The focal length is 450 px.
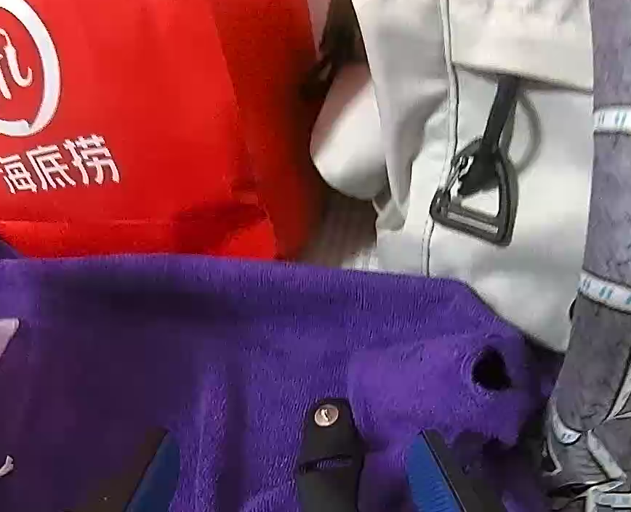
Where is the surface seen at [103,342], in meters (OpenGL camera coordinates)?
(-0.115, -0.044, -0.221)

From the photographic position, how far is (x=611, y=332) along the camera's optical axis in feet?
0.314

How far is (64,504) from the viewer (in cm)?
15.6

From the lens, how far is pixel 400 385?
0.503ft

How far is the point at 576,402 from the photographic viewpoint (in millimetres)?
107

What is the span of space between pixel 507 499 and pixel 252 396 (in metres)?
0.115

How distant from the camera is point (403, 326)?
17.9 cm

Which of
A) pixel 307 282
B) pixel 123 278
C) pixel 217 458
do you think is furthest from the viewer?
pixel 123 278

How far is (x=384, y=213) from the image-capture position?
8.24 inches

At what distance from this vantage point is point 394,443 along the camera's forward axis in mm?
148

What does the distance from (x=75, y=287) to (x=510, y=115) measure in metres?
0.230

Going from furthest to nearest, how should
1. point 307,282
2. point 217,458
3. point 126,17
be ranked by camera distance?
point 307,282 → point 217,458 → point 126,17

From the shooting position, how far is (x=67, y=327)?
0.229 m

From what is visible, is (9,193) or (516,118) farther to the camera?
(9,193)

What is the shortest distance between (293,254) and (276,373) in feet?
0.229

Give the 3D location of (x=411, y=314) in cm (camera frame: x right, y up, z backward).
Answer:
(3.9, -2.3, -17.8)

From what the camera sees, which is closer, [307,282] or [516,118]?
[516,118]

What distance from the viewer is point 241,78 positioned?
0.167 meters

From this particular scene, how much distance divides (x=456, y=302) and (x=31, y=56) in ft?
0.687

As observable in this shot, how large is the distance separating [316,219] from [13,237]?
0.687 feet

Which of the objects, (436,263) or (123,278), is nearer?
(436,263)

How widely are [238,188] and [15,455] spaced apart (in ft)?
0.581

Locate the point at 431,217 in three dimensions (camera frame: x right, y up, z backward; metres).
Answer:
(0.046, 0.016, -0.175)
